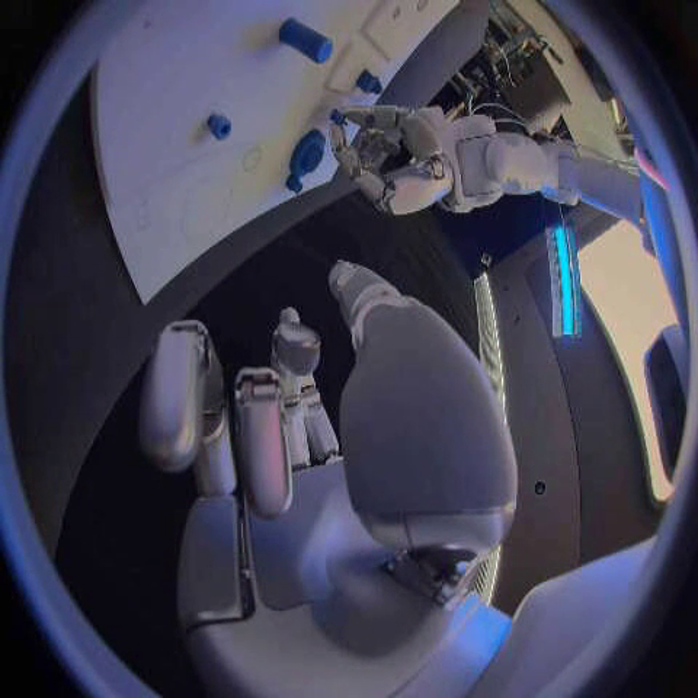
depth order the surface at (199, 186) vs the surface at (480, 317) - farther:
The surface at (480, 317).
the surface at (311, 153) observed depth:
21.3 centimeters.
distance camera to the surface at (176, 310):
22.0 centimeters.
